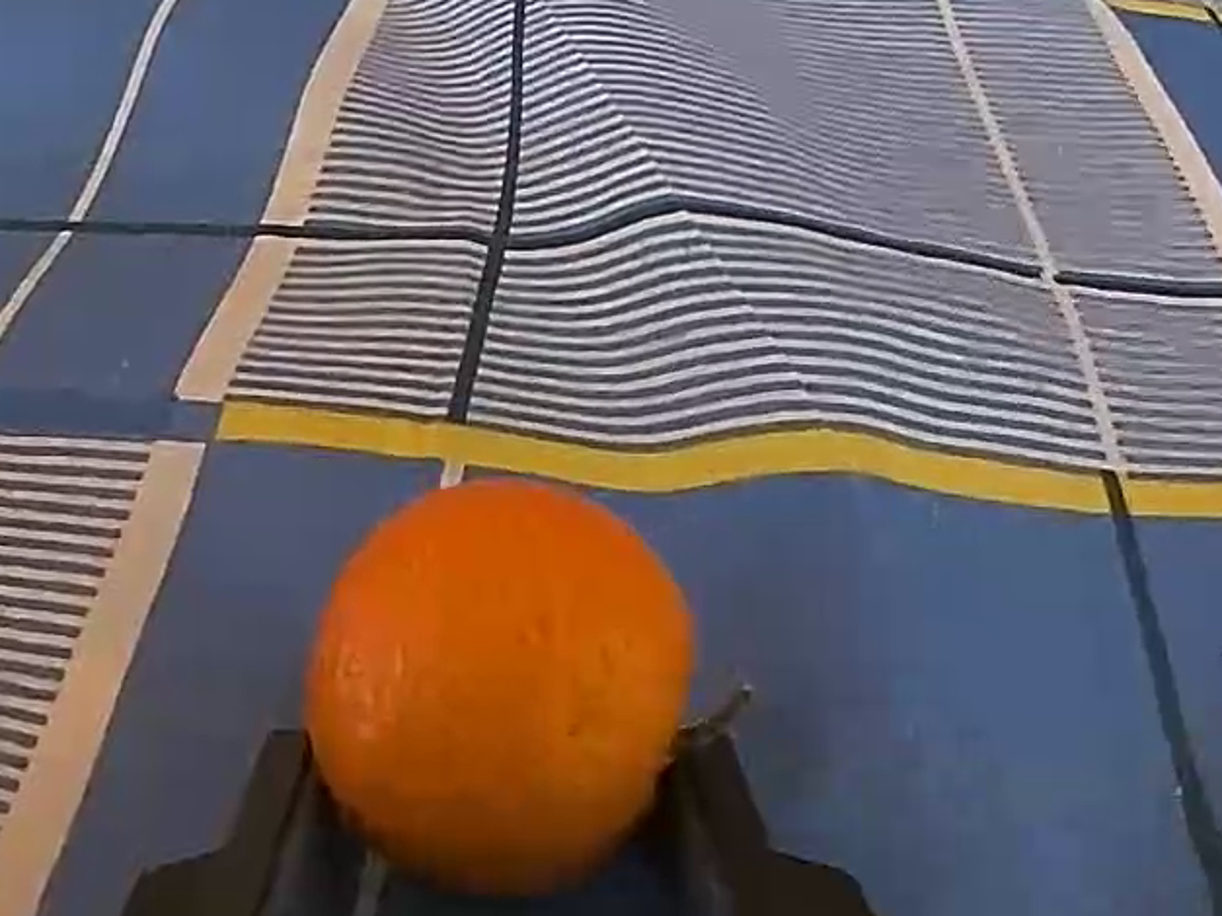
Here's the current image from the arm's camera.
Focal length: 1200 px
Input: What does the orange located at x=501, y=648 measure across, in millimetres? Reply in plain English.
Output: It's about 34 millimeters across.
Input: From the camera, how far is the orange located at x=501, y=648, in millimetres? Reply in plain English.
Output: 102 millimeters.
